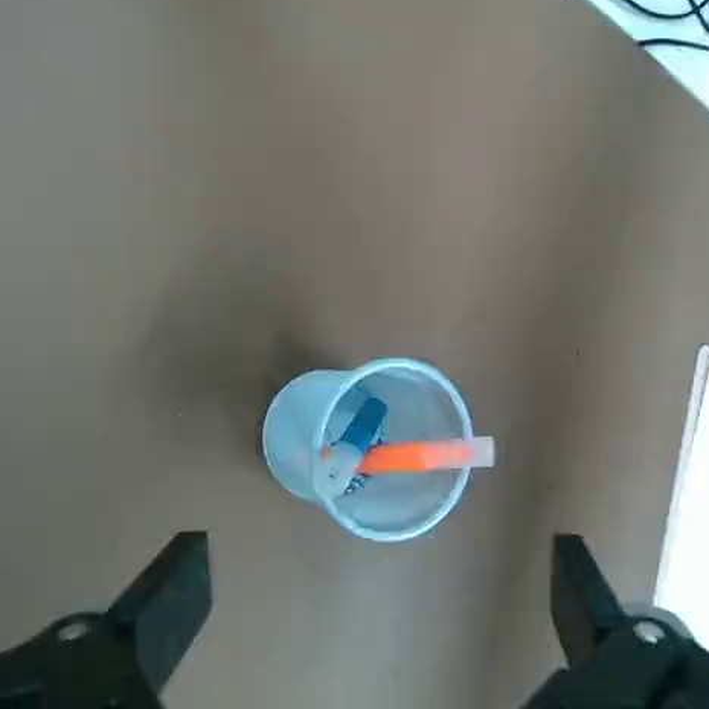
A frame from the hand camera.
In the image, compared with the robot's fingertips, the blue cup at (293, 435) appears higher.
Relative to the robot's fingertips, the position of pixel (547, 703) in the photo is lower.
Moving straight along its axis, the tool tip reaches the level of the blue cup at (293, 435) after 16 centimeters.
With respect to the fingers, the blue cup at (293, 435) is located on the left.
